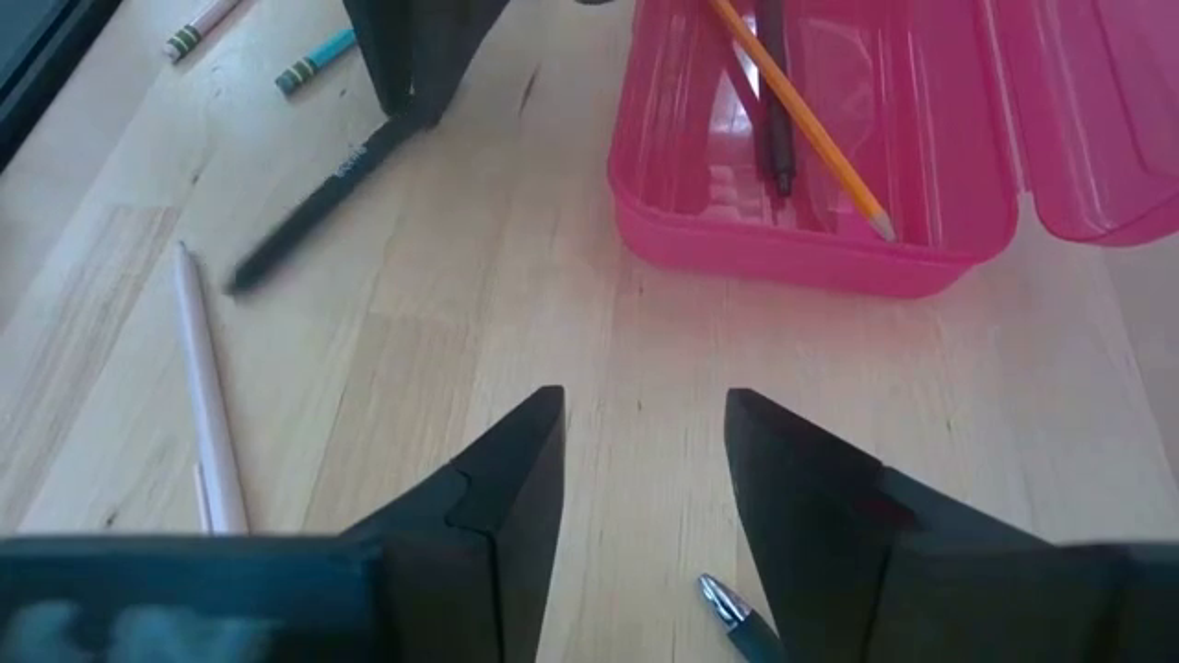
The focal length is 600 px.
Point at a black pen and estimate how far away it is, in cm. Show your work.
Pixel: (304, 220)
Edge pixels: (229, 293), (411, 116)
Apparent size = sqrt((411 - 229)^2 + (293 - 116)^2) = 254 px
True size: about 10.7 cm
Depth = focal length * true size / apparent size = 600 * 10.7 / 254 = 25.3 cm
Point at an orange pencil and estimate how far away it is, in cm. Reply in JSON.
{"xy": [787, 94], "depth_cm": 25.3}
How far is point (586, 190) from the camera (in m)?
0.25
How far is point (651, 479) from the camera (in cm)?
19.5
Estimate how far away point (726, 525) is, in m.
0.19
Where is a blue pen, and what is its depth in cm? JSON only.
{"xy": [301, 72], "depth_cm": 28.0}
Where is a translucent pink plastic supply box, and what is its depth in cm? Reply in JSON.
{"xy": [988, 100], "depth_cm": 24.9}
